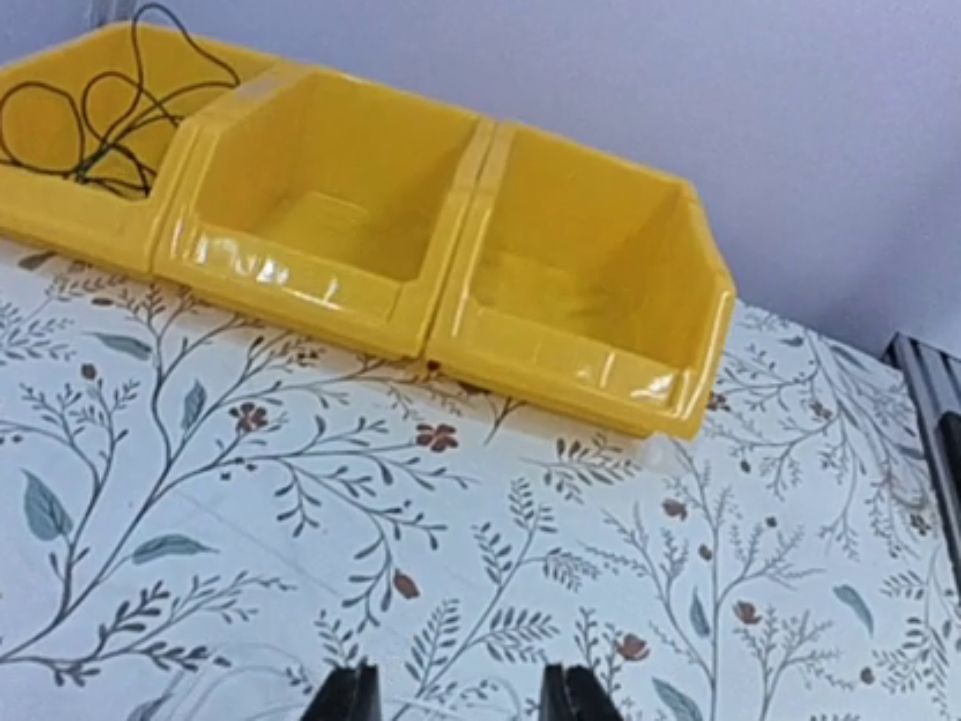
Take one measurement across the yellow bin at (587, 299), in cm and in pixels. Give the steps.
Actual size: about 11.7 cm
Opposite edges: (460, 244), (725, 326)
Apparent size = sqrt((725 - 460)^2 + (326 - 244)^2) = 277 px
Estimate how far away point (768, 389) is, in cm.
42.0
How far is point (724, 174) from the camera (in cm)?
55.1
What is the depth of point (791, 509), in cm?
33.1
